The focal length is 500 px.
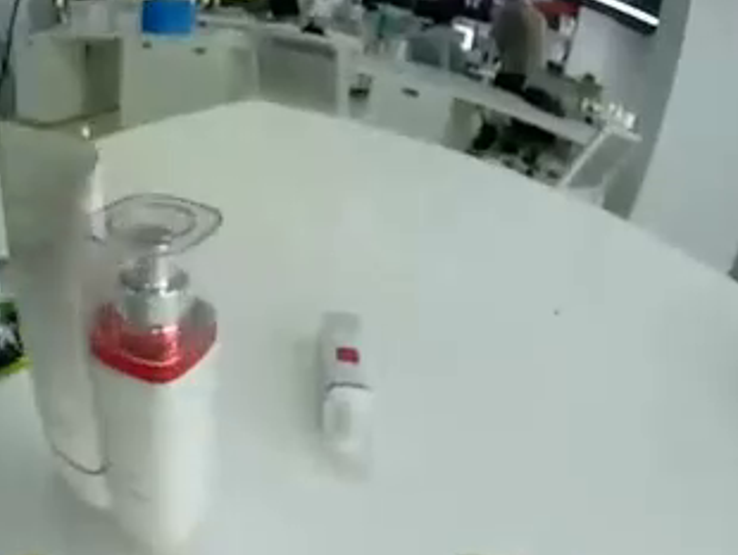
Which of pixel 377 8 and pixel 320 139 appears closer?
pixel 320 139

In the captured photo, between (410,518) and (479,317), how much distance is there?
0.813ft

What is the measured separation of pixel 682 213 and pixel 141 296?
110.85 inches

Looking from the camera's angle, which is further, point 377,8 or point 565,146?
point 377,8

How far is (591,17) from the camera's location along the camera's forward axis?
4508 mm

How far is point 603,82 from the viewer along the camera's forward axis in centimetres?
468.2

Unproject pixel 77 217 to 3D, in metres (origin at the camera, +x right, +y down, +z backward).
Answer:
(-0.091, -0.022, -0.141)

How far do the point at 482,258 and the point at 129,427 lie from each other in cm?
49.9

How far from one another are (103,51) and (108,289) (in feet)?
11.975

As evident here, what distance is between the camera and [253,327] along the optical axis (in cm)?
38.2

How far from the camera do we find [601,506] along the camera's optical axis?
30.2cm

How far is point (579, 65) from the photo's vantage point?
4.704 m

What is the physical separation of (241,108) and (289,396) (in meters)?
0.891

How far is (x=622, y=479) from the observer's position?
329 mm

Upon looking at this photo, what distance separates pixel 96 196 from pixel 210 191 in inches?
18.87

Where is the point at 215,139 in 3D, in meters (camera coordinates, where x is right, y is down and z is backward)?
(-0.251, -0.241, -0.812)

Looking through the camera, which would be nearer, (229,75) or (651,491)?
(651,491)

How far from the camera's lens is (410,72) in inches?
102.67

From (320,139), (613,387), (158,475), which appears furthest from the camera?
(320,139)

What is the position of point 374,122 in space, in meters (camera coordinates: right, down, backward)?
(0.050, -0.735, -2.337)

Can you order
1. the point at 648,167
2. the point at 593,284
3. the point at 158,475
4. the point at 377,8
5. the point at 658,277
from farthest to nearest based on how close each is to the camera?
the point at 377,8 → the point at 648,167 → the point at 658,277 → the point at 593,284 → the point at 158,475

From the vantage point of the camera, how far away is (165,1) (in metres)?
2.532

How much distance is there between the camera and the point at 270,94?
6.666 ft
